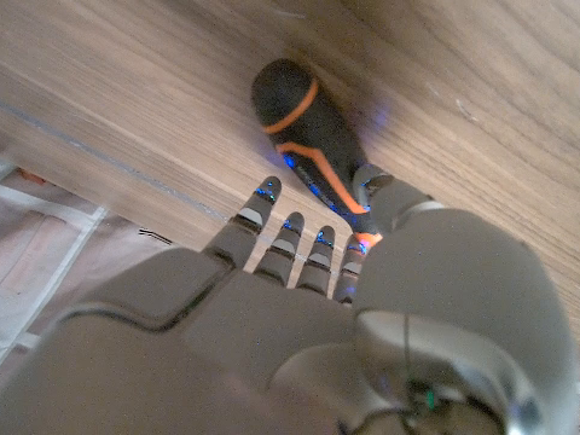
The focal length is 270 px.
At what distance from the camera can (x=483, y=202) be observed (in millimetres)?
162

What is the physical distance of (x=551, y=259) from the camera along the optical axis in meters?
0.18

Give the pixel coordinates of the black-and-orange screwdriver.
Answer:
[307,127]

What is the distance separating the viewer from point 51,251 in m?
0.50

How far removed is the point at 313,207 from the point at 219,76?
118 millimetres

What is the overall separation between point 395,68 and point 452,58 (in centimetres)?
2.4

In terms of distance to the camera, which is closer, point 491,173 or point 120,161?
point 491,173

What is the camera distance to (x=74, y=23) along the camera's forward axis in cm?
18.7

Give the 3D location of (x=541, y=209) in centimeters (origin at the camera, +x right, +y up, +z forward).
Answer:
(15.2, 0.4, 14.8)

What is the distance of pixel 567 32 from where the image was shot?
0.287 feet

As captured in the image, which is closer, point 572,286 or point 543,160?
point 543,160

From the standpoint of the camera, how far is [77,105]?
27.0cm

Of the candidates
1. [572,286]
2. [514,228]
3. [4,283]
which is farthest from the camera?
[4,283]

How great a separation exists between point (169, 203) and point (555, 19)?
1.314 feet

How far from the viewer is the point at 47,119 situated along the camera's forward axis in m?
0.32

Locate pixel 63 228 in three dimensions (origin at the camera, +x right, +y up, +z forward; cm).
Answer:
(-39.6, -2.0, 51.1)

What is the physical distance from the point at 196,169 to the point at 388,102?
20.3 cm

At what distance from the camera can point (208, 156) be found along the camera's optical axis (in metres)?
0.25
